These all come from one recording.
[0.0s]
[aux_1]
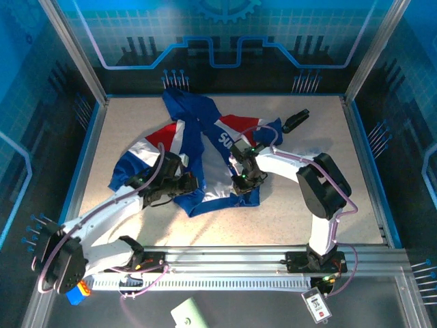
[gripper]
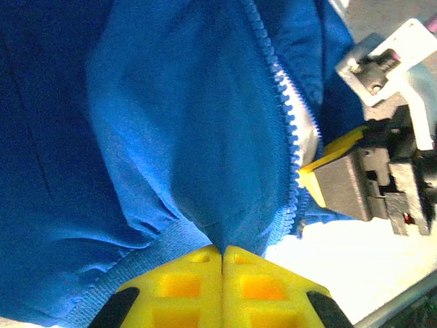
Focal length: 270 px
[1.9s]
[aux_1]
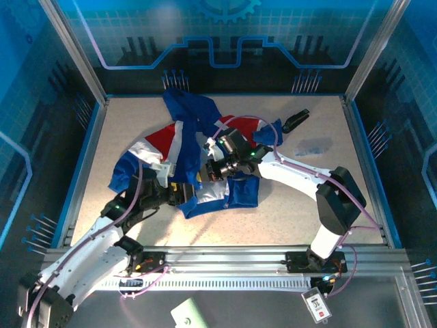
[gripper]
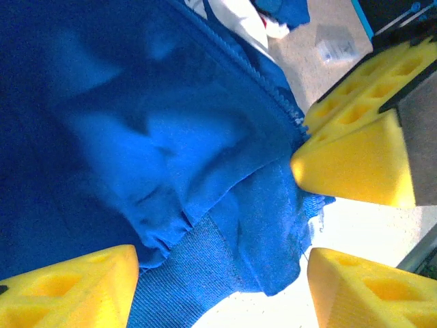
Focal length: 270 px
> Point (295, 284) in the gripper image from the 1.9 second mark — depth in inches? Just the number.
11.2
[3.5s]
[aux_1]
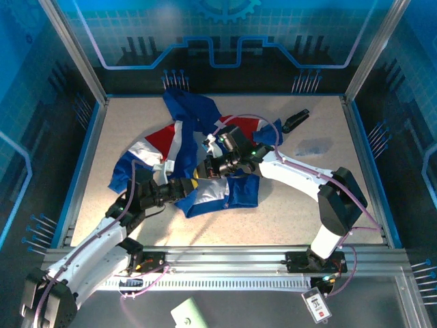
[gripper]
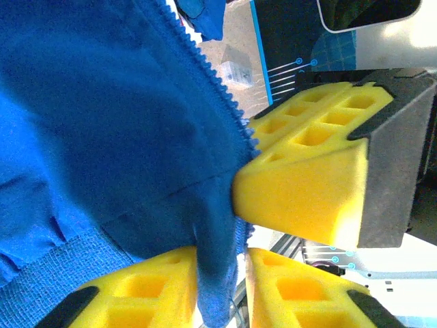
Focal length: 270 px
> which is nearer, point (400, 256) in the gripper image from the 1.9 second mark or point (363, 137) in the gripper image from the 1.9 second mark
point (363, 137) in the gripper image from the 1.9 second mark
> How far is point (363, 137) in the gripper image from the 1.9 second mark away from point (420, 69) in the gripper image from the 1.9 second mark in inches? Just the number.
1.1
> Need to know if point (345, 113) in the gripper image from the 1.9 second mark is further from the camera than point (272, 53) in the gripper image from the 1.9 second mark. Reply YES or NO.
NO
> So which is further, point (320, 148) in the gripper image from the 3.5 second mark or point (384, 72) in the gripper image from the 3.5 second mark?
point (384, 72) in the gripper image from the 3.5 second mark
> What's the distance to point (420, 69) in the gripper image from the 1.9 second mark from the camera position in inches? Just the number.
3.3
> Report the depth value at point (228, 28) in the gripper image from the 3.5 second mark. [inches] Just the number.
22.7
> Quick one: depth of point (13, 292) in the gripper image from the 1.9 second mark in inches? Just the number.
2.5
